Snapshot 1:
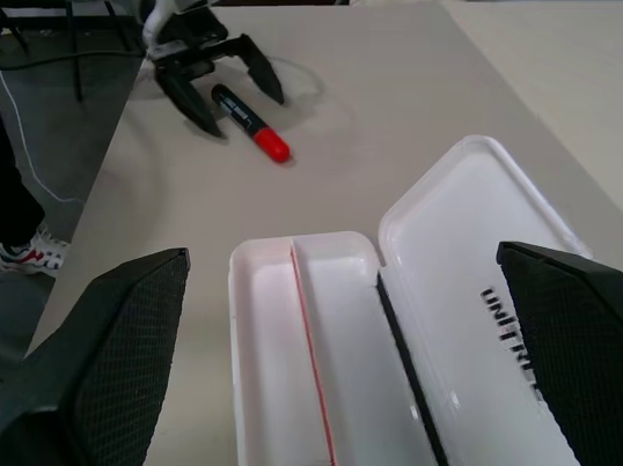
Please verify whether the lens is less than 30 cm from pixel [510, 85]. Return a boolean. False
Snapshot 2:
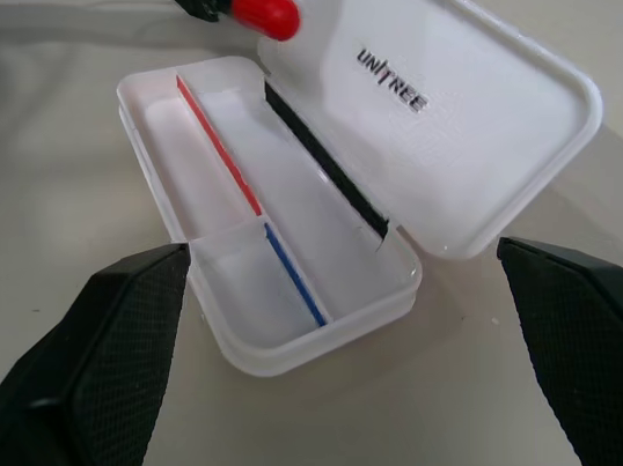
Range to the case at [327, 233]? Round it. The depth is 22 cm.
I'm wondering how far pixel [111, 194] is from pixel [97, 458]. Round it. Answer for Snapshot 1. Estimated: 30 cm.
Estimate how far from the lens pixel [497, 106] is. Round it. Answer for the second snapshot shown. It's roughly 18 cm from the lens.
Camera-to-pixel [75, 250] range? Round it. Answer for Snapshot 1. Depth: 29 cm.
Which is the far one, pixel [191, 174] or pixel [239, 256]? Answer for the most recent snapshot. Pixel [191, 174], by depth.
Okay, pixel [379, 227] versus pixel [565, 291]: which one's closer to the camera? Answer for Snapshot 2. Pixel [565, 291] is nearer the lens.
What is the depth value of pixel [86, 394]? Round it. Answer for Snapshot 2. 6 cm, roughly.
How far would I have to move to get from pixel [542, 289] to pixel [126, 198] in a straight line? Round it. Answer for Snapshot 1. Roughly 30 cm in a straight line.
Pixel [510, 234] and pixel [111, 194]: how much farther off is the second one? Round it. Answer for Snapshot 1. Something like 12 cm.
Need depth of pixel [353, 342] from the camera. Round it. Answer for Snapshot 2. Around 18 cm.
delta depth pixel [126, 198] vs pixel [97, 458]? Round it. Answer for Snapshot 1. 27 cm farther.
